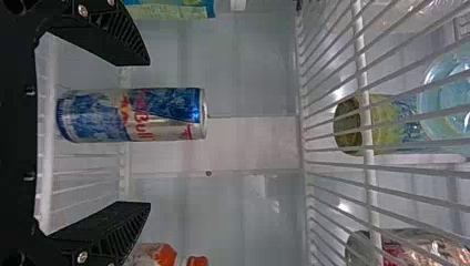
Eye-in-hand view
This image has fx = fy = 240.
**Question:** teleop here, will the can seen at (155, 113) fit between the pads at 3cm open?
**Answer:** No.

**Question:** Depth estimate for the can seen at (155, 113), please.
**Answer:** 21.7cm.

